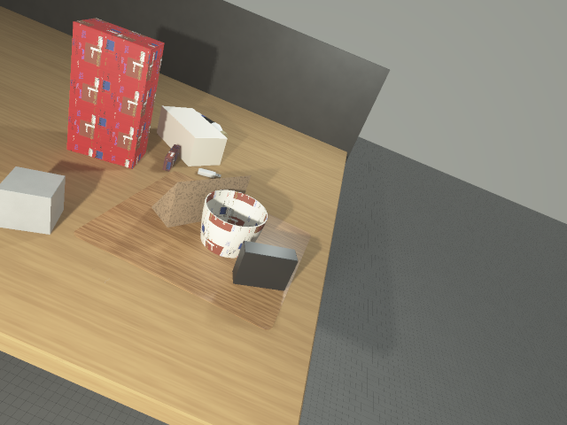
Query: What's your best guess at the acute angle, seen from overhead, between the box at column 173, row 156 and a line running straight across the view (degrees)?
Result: 90
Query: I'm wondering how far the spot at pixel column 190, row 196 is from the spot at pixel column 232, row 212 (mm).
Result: 86
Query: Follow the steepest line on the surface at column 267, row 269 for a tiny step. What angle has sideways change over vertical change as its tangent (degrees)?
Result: 0
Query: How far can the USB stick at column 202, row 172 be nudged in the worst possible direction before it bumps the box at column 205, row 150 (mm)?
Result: 20
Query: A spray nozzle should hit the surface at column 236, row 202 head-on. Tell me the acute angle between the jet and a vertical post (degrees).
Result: 85
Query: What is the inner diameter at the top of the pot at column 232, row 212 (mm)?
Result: 99
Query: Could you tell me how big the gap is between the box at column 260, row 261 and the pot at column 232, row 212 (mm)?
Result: 23
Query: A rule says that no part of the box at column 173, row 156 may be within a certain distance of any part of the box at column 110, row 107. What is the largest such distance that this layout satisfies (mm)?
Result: 48
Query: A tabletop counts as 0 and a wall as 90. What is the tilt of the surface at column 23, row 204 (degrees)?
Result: 90
